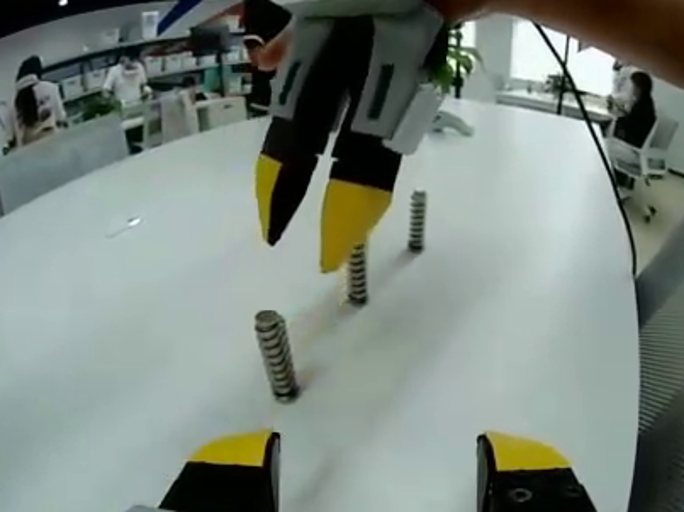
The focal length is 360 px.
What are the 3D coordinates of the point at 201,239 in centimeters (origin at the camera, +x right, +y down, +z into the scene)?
(-15.6, -1.8, 37.6)

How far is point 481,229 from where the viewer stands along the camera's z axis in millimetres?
358

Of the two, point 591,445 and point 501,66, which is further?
point 501,66

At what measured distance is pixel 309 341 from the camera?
9.04 inches

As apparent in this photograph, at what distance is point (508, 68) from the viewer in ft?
13.14

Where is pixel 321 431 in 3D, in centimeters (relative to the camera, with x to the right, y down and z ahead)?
(-1.3, 9.0, 16.9)

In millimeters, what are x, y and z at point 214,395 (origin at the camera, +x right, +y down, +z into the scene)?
(-77, 81, 192)

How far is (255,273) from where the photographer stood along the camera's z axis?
30.7cm

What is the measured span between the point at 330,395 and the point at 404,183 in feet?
1.19

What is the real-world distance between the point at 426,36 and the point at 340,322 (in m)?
0.18

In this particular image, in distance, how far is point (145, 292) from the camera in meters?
0.29

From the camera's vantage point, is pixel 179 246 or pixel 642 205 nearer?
pixel 179 246

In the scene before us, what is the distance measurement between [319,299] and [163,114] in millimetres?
2671

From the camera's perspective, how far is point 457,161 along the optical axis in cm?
59.7

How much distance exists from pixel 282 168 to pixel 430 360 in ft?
0.46

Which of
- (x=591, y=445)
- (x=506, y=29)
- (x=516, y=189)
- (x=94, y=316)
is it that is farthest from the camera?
(x=506, y=29)

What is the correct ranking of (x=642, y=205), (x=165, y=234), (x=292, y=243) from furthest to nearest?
(x=642, y=205) > (x=165, y=234) > (x=292, y=243)

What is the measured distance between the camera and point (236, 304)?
0.887ft

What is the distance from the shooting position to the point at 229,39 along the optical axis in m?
3.25

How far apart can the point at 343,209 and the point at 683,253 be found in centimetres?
30.6

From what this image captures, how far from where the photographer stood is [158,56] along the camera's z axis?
11.840 ft

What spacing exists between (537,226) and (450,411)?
27.4 cm
